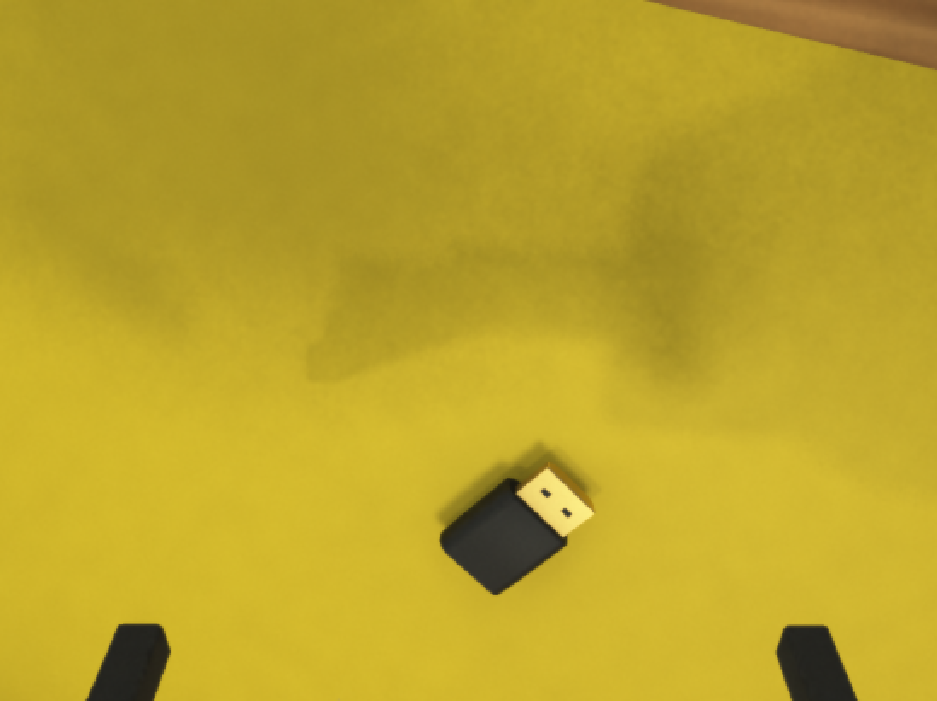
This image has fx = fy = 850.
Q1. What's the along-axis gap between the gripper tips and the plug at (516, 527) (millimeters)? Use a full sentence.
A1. The fingertips would come level with the plug at (516, 527) after a forward move of 43mm.

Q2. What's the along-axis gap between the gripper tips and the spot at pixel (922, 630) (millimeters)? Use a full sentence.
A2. The fingertips would come level with the spot at pixel (922, 630) after a forward move of 38mm.

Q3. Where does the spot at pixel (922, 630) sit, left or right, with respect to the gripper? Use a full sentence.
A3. To reach the spot at pixel (922, 630), the hand has to go right.

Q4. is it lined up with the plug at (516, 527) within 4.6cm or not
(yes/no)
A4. Yes

